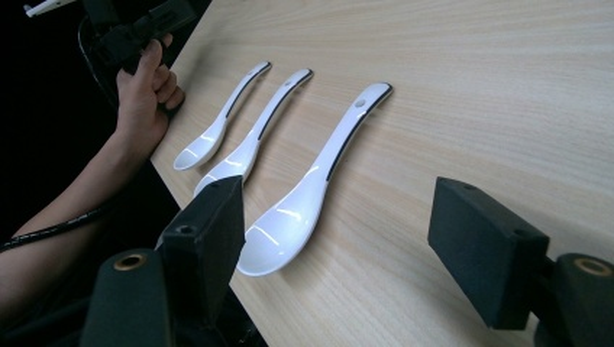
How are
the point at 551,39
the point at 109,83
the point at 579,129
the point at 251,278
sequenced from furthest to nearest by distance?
the point at 109,83
the point at 251,278
the point at 551,39
the point at 579,129

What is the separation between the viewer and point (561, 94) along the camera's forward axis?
0.405ft

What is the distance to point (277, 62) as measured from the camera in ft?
0.979

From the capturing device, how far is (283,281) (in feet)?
0.588

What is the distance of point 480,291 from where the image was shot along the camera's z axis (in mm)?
76

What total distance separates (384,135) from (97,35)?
380 millimetres

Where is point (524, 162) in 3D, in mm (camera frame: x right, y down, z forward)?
(85, -4, 122)

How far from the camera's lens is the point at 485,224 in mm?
73

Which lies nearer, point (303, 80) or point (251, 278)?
point (251, 278)

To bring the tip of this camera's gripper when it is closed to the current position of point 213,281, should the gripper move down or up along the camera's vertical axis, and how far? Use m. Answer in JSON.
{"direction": "down", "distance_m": 0.019}

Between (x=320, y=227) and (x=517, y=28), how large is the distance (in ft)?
0.455

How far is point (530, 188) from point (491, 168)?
0.054ft

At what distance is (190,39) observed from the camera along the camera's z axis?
57.1 centimetres

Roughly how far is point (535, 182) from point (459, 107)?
50 mm

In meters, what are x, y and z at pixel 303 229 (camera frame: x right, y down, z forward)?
(-0.002, 0.030, 0.170)

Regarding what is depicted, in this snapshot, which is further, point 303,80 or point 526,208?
point 303,80

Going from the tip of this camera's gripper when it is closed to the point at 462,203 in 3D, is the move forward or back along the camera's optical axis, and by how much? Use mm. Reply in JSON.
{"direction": "back", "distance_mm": 30}

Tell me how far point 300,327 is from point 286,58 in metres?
0.227

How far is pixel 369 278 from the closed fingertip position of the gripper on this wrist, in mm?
57

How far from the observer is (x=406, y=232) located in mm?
143

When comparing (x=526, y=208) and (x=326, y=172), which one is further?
(x=326, y=172)

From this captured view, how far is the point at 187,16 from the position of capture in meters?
0.357

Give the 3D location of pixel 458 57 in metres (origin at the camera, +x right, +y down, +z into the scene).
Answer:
(0.079, -0.061, 0.164)

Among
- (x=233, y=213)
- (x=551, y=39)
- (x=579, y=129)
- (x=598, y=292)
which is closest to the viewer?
(x=598, y=292)

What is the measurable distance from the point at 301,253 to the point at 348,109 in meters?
0.096

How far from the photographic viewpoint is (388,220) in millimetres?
151

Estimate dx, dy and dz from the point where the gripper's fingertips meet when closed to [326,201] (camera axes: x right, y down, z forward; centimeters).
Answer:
(0.3, 1.0, 7.0)
